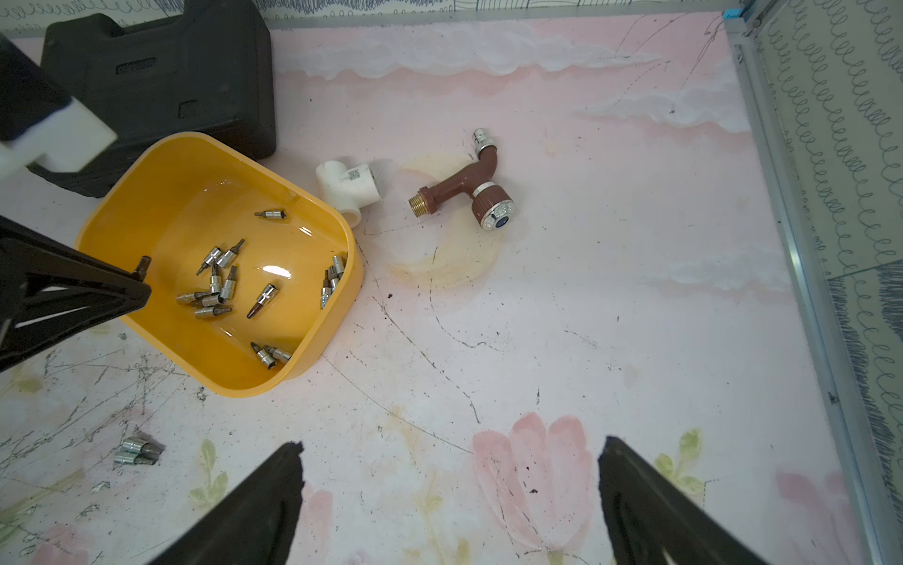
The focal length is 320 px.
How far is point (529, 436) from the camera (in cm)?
28.1
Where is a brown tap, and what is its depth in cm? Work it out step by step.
Location: (471, 181)
Edge pixels: (452, 175), (503, 224)
Size in pixels = √((503 - 452)² + (224 - 175)²) = 71 px
True size ≈ 7.2 cm
Depth = focal length × true size / size in pixels = 320 × 7.2 / 71 = 32.5 cm
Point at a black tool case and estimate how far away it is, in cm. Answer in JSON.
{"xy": [180, 73], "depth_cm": 32.8}
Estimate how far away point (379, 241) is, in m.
0.34
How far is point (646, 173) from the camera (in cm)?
34.0
